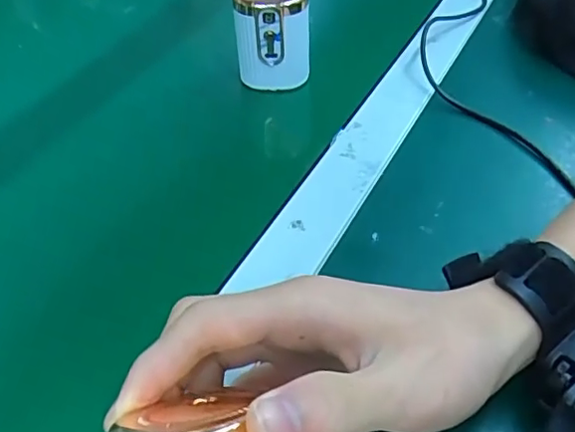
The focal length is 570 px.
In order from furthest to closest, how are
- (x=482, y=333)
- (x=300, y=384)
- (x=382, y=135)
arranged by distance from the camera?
(x=382, y=135), (x=482, y=333), (x=300, y=384)

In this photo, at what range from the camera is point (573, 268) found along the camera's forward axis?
0.24 m

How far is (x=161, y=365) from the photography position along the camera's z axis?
200 mm

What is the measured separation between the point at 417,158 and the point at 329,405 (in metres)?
0.24

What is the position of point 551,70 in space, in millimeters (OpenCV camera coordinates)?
(200, -110, 419)

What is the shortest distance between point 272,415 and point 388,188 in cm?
22.2

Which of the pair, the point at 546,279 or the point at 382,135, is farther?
the point at 382,135

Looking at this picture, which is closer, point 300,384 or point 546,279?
point 300,384

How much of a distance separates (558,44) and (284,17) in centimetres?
20.9

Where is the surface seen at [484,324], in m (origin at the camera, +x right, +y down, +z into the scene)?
(0.077, 0.042, 0.219)

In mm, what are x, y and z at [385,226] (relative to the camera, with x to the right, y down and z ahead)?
(59, 6, 339)

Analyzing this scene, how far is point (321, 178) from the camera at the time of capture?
0.37 metres

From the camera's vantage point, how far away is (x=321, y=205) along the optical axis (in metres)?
0.35

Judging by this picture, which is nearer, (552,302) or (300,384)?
(300,384)

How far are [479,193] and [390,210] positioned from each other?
63 millimetres

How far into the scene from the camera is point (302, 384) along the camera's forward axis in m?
0.17

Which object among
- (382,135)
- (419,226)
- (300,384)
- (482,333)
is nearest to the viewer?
(300,384)

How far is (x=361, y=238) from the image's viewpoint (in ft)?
1.09

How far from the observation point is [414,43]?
0.46 meters

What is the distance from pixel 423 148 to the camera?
0.39 m

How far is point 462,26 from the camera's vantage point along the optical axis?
0.48 metres

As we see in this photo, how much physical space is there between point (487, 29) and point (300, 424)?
0.42 m

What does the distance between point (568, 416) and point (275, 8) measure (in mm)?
300
